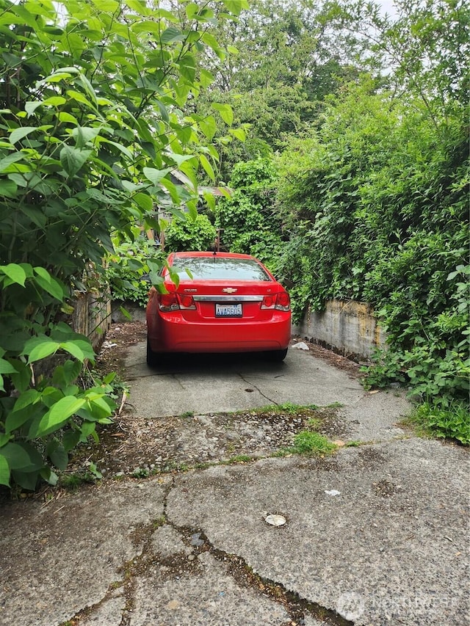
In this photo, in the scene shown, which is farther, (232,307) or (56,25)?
(232,307)

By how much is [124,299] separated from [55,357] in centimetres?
602

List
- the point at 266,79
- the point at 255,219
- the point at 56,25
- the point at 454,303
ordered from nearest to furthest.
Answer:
the point at 56,25, the point at 454,303, the point at 255,219, the point at 266,79

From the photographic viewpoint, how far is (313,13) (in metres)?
20.3

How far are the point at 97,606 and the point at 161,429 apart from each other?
1488 mm

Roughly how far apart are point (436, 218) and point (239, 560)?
10.7 feet

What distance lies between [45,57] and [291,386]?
3276mm

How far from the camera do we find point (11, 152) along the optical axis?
1587 mm

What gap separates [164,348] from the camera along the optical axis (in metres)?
4.12

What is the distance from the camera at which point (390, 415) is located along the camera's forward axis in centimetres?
322

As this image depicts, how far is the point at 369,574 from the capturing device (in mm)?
1543

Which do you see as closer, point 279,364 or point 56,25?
point 56,25

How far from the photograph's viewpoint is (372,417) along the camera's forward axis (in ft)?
10.4

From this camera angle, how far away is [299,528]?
5.95 feet

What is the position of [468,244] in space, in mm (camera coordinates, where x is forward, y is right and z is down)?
(3197, 1938, -572)

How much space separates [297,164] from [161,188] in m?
4.93

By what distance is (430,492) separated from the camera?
2.15 metres

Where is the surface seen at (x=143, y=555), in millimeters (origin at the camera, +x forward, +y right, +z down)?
(1630, -386, 1024)

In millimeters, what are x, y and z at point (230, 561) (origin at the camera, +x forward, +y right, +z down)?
(1600, -17, 1032)

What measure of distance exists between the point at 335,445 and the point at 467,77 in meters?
3.22

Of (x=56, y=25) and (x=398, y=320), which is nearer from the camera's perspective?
(x=56, y=25)

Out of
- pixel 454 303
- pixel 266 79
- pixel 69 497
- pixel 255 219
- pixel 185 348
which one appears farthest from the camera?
pixel 266 79

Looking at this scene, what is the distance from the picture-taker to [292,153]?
22.4 feet
